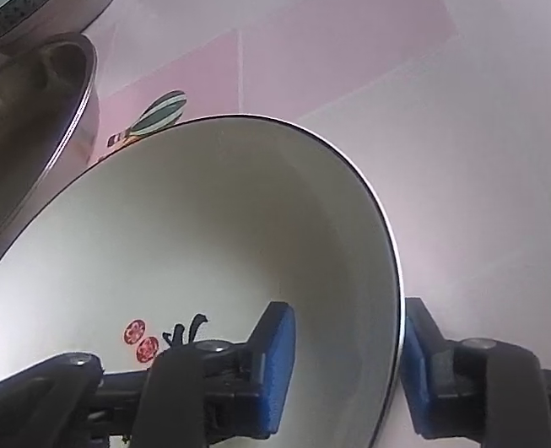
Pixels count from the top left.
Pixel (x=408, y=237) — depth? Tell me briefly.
Along the camera's viewing axis, pixel (x=408, y=237) is 19 centimeters out.

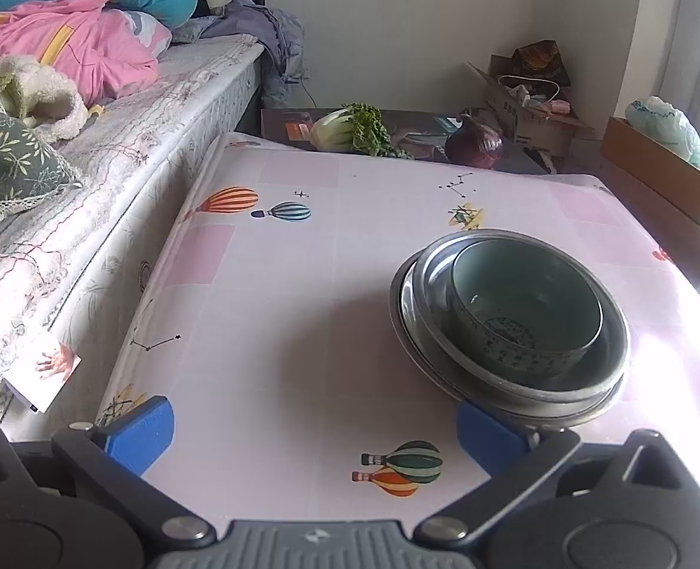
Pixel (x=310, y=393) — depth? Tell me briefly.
Along the camera's viewing axis, pixel (x=310, y=393) is 30 centimeters out.

